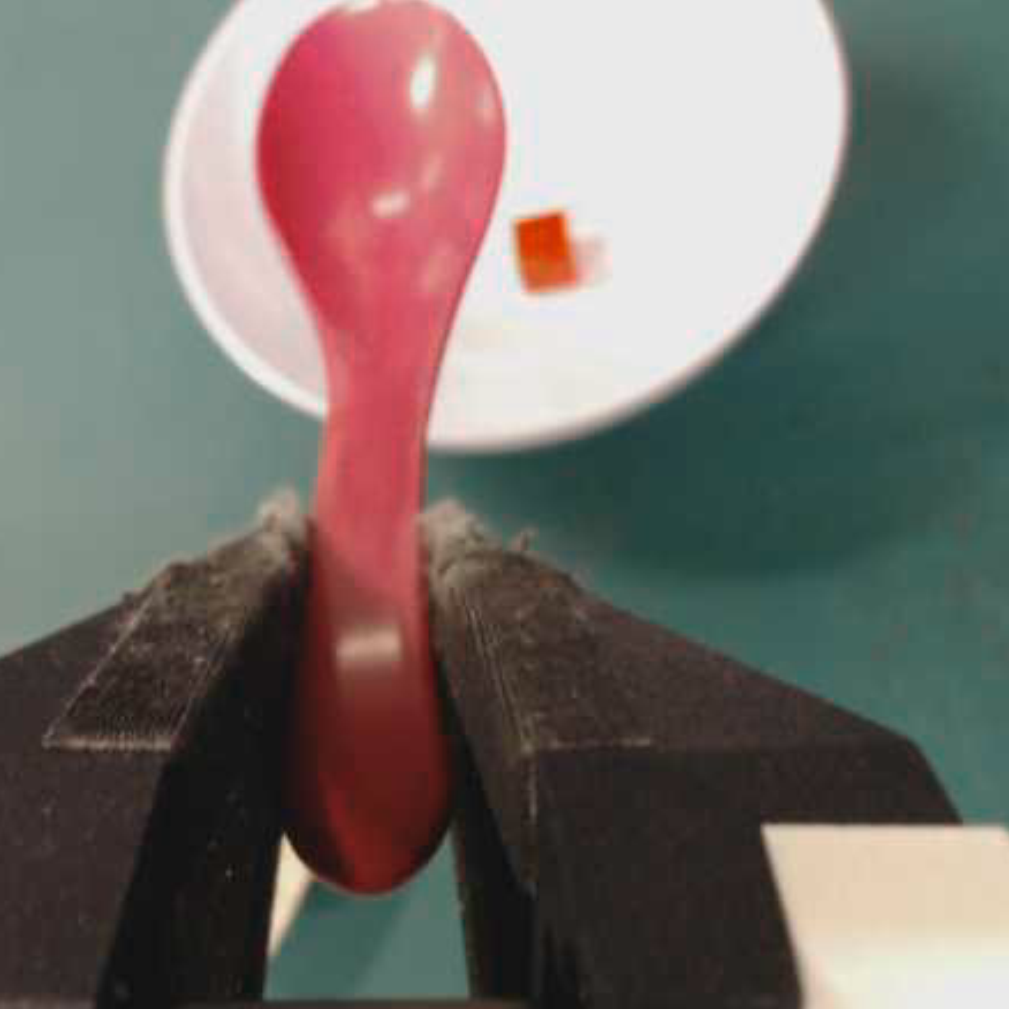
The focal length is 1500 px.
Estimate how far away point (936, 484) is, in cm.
35.3
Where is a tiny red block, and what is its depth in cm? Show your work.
Position in the image: (547, 249)
Edges: (537, 214), (553, 291)
Size in the image = √((553 − 537)² + (291 − 214)²) = 79 px
Real size ≈ 2.0 cm
Distance from the camera = focal length × real size / size in the image = 1500 × 2.0 / 79 = 38.0 cm
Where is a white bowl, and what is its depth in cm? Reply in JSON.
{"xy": [692, 63], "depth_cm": 36.6}
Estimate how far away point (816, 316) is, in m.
0.377
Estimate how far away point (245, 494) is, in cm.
39.6
